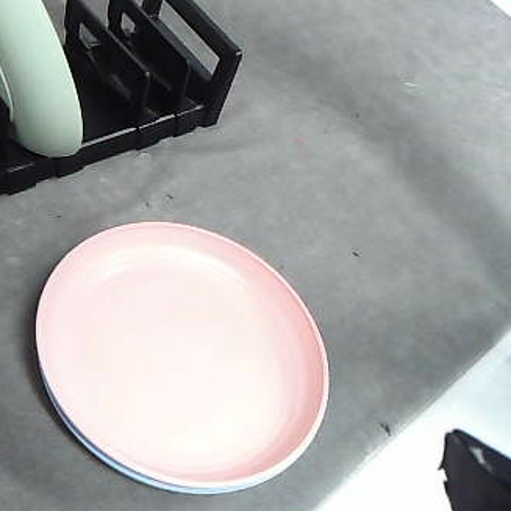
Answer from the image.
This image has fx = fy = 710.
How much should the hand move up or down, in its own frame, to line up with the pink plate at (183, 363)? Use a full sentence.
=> The up/down offset of the pink plate at (183, 363) from the tool axis, in the tool frame, is 14.9cm down.
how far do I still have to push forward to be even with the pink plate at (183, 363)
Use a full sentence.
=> Measured along the approach axis, the fingertips are short of the pink plate at (183, 363) by 33.0cm.
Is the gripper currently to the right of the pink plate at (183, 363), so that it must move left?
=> Yes.
